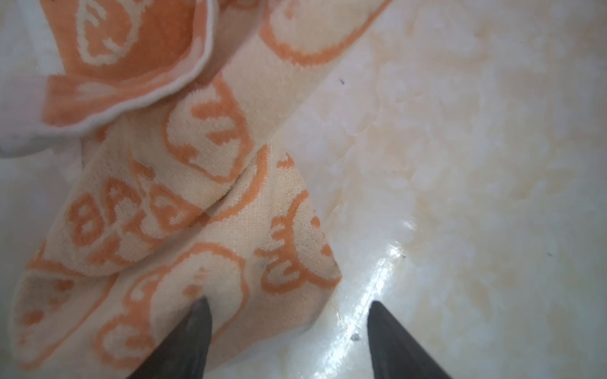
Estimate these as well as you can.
the surface at (499,258) depth (from camera): 6.3 in.
sensor-to-surface at (452,113) distance: 6.7 in.
depth at the surface at (73,239): 3.8 in.
nearer the camera, the surface at (323,249) or the surface at (505,341): The surface at (323,249).
depth to the surface at (377,328): 3.4 in.
